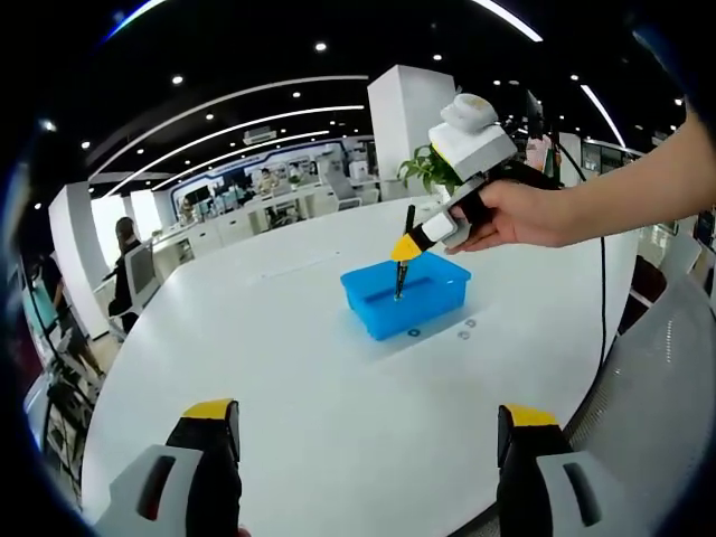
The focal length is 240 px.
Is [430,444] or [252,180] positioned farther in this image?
[252,180]

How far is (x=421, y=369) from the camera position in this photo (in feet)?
0.851

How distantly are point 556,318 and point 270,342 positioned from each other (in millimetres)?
448

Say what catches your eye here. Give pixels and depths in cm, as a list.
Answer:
- container (380, 313): 28.7 cm

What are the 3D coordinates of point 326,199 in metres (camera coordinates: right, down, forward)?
(-0.523, -1.052, 2.601)

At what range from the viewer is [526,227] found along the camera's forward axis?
18.8 centimetres

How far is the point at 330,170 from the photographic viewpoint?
2722 millimetres

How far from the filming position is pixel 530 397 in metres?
0.191

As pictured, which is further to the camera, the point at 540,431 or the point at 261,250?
the point at 261,250

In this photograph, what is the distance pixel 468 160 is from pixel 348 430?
273 millimetres

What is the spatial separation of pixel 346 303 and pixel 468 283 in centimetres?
22.1

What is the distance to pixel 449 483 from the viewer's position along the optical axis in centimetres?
13.9

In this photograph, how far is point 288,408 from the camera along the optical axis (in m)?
0.229

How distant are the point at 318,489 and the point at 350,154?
18.415ft

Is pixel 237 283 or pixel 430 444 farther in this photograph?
pixel 237 283

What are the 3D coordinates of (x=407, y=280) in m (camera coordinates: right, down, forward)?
(0.067, -0.016, 0.420)

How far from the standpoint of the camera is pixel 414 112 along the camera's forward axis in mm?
2298

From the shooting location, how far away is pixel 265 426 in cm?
20.8
